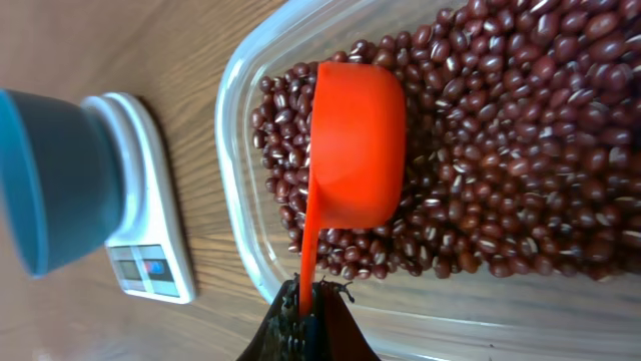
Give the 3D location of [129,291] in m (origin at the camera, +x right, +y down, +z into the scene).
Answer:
(-0.225, 0.135, 0.386)

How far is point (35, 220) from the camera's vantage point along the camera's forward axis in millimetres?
338

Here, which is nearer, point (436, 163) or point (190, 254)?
point (436, 163)

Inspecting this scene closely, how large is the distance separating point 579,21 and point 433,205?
0.069 metres

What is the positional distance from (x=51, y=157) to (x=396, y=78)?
10.22 inches

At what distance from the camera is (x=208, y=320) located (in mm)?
310

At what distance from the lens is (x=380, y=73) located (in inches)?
4.26

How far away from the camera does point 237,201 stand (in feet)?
0.453

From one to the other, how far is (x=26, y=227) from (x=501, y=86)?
17.08 inches

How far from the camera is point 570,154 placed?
0.096m

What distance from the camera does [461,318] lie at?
15.9 centimetres

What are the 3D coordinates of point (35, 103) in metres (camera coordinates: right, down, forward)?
(-0.222, -0.059, 0.254)

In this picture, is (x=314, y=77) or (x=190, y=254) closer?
(x=314, y=77)

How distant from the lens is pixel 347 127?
0.099 m

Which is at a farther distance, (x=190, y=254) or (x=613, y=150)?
(x=190, y=254)

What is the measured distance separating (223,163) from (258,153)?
15mm

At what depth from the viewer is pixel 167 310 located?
36.1cm

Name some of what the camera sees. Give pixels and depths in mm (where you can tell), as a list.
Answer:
- orange scoop (357,140): 99 mm
- beans (502,150): 108 mm
- clear tub (232,150)
